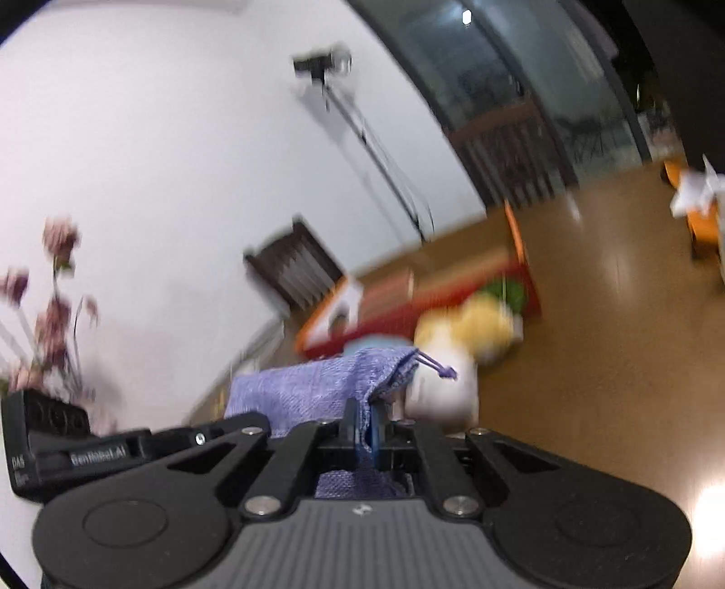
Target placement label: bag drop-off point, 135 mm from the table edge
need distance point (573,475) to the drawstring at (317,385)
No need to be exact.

11 cm

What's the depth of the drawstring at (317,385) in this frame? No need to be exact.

15 cm or so.

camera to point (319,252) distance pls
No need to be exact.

Around 134 cm.

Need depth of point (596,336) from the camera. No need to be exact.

25 cm or so.

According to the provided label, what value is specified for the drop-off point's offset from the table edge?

The label specifies a value of 135 mm.

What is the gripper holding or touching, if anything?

A purple fabric bag

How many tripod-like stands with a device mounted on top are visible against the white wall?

There is one such stand visible against the white wall.

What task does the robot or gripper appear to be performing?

Handling a purple drawstring bag

